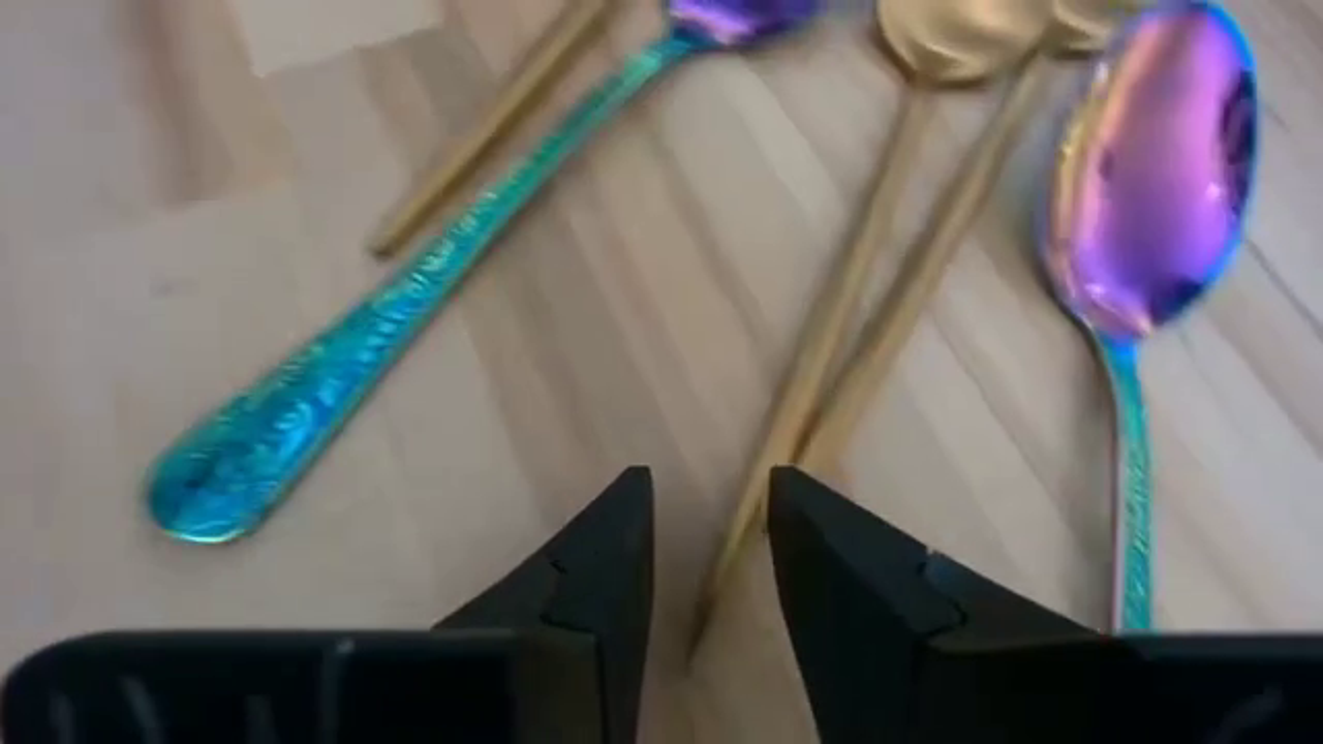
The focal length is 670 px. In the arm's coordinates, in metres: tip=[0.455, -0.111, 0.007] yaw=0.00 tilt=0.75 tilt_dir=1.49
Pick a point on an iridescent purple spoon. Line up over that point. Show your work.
Iridescent purple spoon: pixel (1154, 158)
Where the gripper would land: (714, 499)
Error right in the picture: about 0.085 m
Error up in the picture: about 0.064 m
Picture right, in the arm's axes = (cos(yaw), sin(yaw)) = (cos(0.00), sin(0.00)) = (1.000, 0.000)
Picture up, in the arm's axes = (-sin(yaw), cos(yaw)) = (0.000, 1.000)
Move = error right * picture right + error up * picture up = 0.085 * (1.000, 0.000) + 0.064 * (0.000, 1.000) = (0.085, 0.064) m
Target = tip + move = (0.455, -0.111) + (0.085, 0.064) = (0.540, -0.047) m
Length of the move = sqrt(0.085^2 + 0.064^2) = 0.106 m
Lined up before moving (within 0.02 m)? 0.106 >= 0.02, so no
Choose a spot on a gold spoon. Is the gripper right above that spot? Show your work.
Gold spoon: pixel (954, 40)
Where the gripper would land: (714, 499)
Error right in the picture: about 0.061 m
Error up in the picture: about 0.112 m
Picture right, in the arm's axes = (cos(yaw), sin(yaw)) = (cos(0.00), sin(0.00)) = (1.000, 0.000)
Picture up, in the arm's axes = (-sin(yaw), cos(yaw)) = (0.000, 1.000)
Move = error right * picture right + error up * picture up = 0.061 * (1.000, 0.000) + 0.112 * (0.000, 1.000) = (0.061, 0.112) m
Target = tip + move = (0.455, -0.111) + (0.061, 0.112) = (0.516, 0.001) m
Length of the move = sqrt(0.061^2 + 0.112^2) = 0.128 m
Lined up (within 0.02 m)? 0.128 >= 0.02, so no
